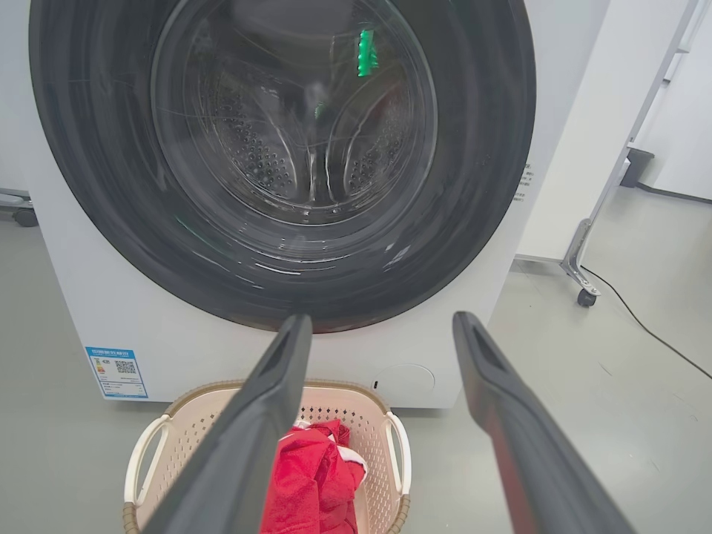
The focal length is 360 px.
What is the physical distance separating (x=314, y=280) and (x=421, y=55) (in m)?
0.276

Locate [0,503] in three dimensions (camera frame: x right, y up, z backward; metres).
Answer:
(-0.411, -0.272, -0.401)

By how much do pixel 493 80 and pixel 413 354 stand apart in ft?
1.331

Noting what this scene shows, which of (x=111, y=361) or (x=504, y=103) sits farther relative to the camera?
(x=111, y=361)

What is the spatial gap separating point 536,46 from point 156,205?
0.452m

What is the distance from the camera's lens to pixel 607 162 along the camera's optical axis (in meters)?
1.060

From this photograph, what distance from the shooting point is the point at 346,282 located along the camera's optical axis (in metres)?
0.458

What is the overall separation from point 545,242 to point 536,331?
32.7 centimetres

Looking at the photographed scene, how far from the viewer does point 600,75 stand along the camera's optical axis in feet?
3.094

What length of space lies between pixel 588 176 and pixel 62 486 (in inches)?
54.01

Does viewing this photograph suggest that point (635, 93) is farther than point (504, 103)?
Yes

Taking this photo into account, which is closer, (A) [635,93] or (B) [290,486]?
(B) [290,486]

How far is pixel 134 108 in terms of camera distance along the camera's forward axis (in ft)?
1.313

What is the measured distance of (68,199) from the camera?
43.4 centimetres

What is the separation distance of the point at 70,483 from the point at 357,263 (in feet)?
1.475

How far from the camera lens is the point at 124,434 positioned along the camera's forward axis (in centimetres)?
51.2

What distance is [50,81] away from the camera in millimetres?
337

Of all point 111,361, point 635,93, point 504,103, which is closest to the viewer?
point 504,103

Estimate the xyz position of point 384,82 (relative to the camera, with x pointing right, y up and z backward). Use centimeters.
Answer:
(3.3, 20.5, -40.9)

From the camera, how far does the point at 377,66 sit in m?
0.402

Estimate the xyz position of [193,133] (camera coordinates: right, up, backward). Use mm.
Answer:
(-190, 157, -442)

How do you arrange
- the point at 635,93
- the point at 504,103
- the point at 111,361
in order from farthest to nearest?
1. the point at 635,93
2. the point at 111,361
3. the point at 504,103

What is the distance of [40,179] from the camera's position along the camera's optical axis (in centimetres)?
42.1
